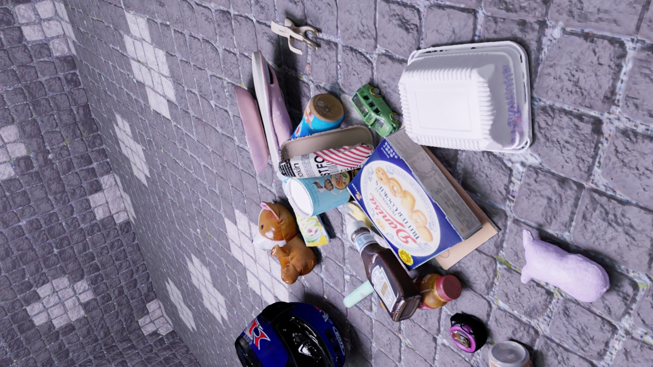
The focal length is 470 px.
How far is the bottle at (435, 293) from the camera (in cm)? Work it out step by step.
Edges: (414, 283), (461, 283)
Real span ≈ 8.0 cm
Span in pixels = 461 − 414 = 47 px
Distance from the camera = focal length × real span / span in pixels = 470 × 8.0 / 47 = 80.0 cm
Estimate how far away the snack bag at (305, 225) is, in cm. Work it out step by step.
Edges: (279, 172), (312, 247)
Real span ≈ 18.0 cm
Span in pixels = √((312 − 279)² + (247 − 172)²) = 82 px
Distance from the camera = focal length × real span / span in pixels = 470 × 18.0 / 82 = 103.2 cm
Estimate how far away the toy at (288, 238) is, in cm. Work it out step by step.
Edges: (260, 202), (308, 273)
Real span ≈ 20.3 cm
Span in pixels = √((308 − 260)² + (273 − 202)²) = 86 px
Distance from the camera = focal length × real span / span in pixels = 470 × 20.3 / 86 = 110.9 cm
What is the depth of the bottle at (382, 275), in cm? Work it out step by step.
Edges: (350, 217), (350, 307)
Real span ≈ 15.7 cm
Span in pixels = 307 − 217 = 90 px
Distance from the camera = focal length × real span / span in pixels = 470 × 15.7 / 90 = 82.0 cm
